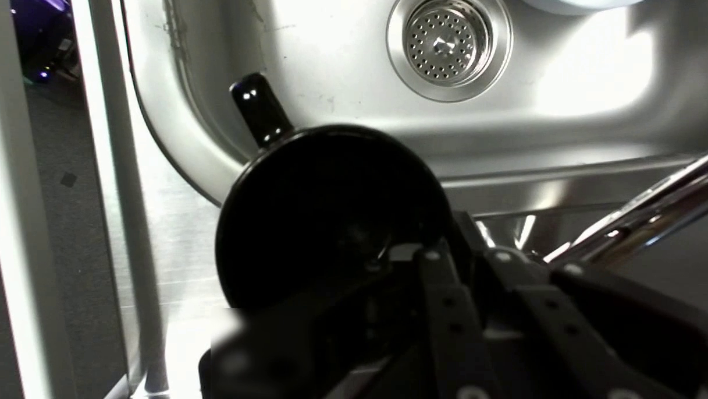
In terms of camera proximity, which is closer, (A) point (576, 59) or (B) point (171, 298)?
(B) point (171, 298)

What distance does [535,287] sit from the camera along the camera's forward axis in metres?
0.104

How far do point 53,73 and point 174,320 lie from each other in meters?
1.094

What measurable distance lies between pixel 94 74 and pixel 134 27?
56 mm

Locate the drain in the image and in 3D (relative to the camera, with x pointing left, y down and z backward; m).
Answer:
(447,44), at (-0.091, -0.151, -0.416)

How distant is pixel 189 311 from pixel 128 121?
0.149m

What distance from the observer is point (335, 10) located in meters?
0.404

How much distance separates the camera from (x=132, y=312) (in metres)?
0.303

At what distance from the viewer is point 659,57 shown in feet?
1.330

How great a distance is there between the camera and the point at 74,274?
119.5 cm

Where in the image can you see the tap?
[650, 210]

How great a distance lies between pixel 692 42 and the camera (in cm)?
38.8

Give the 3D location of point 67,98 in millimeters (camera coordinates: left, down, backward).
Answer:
(764, -269, -1147)

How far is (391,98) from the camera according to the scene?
41.7cm

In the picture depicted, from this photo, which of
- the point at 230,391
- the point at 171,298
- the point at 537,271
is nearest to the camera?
the point at 230,391

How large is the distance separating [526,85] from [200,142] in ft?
1.061

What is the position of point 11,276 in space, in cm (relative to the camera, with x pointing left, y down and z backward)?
(15.4, 3.5, -19.3)

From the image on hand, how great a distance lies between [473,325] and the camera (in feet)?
0.296

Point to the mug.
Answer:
[330, 205]

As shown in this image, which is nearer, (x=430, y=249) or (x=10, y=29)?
(x=430, y=249)
